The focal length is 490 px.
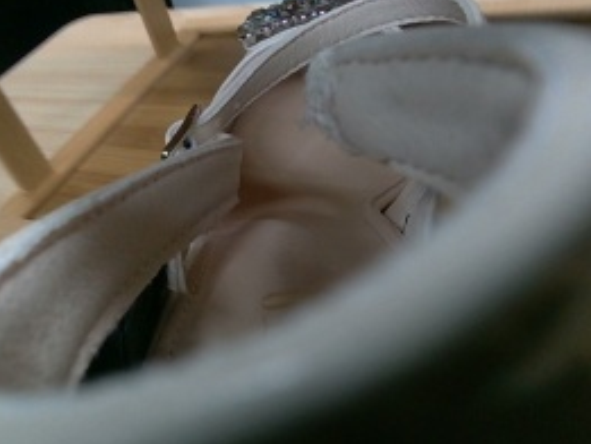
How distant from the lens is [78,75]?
0.347 metres

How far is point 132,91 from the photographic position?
295mm

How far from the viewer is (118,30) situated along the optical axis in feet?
1.299

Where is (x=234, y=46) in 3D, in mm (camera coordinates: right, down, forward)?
(-39, -112, 310)

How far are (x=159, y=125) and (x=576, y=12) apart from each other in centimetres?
22.1

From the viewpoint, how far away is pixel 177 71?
30.5 cm

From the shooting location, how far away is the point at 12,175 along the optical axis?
231 mm

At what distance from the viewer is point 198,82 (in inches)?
11.38

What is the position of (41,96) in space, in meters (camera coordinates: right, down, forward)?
(-0.183, -0.091, 0.337)

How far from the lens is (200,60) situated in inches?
12.11

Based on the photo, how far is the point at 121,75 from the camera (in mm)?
331

